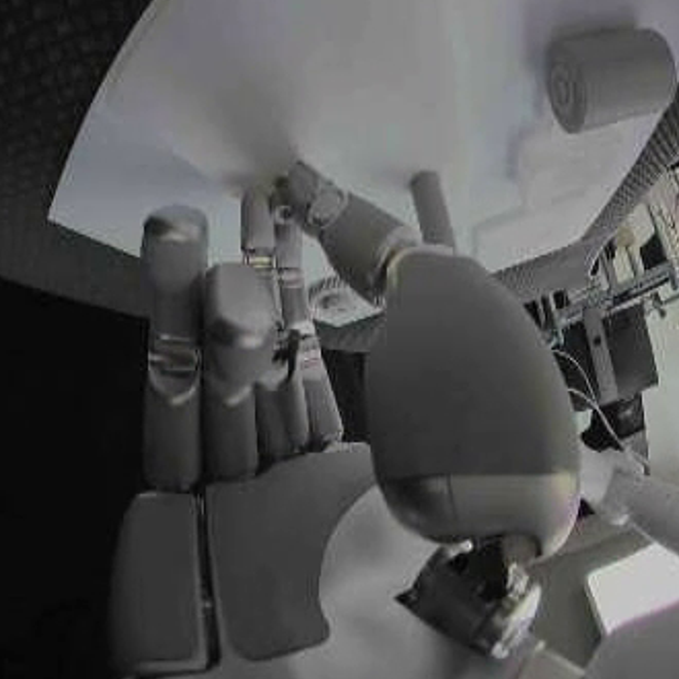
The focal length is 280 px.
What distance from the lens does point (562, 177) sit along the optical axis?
151 mm

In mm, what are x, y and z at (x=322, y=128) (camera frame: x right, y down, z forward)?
(-8, -69, 99)

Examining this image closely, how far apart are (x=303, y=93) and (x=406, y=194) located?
3.26 inches

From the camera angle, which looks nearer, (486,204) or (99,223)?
(99,223)

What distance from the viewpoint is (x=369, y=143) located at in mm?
110

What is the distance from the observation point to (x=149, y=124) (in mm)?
77

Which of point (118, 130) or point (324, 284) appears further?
point (324, 284)

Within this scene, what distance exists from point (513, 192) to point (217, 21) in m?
0.203

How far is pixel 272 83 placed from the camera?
7.7 cm

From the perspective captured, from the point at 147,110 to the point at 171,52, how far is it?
23 mm

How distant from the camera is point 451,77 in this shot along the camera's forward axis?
0.083 metres

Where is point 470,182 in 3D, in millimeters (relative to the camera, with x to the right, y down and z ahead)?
(85, -80, 154)

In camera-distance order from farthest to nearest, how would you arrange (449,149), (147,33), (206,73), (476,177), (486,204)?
1. (486,204)
2. (476,177)
3. (449,149)
4. (206,73)
5. (147,33)

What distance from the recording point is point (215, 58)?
0.064m

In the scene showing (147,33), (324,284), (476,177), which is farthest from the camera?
(324,284)

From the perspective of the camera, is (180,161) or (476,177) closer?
(180,161)

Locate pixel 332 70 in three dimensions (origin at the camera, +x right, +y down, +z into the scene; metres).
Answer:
(-0.003, -0.074, 0.077)

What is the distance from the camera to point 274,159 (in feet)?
0.358

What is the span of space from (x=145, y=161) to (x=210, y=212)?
0.047 metres

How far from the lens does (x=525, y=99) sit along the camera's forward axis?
9.6cm

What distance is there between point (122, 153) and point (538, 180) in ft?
0.843

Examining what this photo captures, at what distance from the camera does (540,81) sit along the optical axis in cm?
8.5

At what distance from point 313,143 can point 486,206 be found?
0.147 meters
